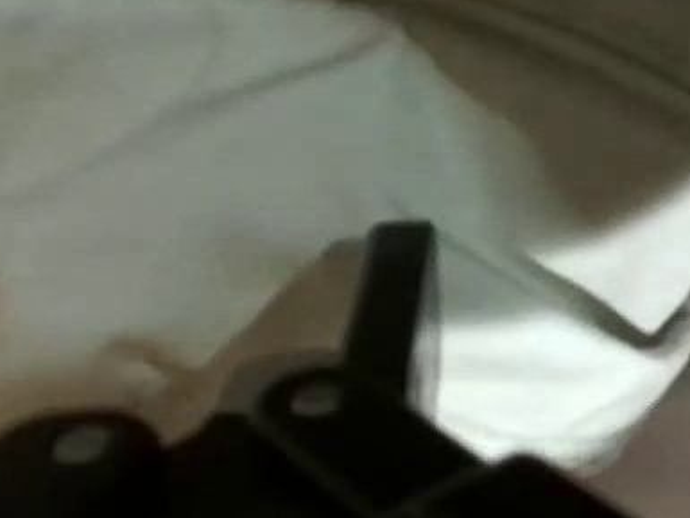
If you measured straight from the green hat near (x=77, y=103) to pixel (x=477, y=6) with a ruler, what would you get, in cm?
5.5 centimetres or so.
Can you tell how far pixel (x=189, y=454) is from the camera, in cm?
The depth is 12.0 centimetres.
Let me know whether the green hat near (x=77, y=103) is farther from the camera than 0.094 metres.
Yes.
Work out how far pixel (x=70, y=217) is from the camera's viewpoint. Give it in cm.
18.4 centimetres, roughly.
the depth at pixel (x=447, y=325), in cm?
Its depth is about 18.5 centimetres.
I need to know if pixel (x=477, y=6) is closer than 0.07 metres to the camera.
No.
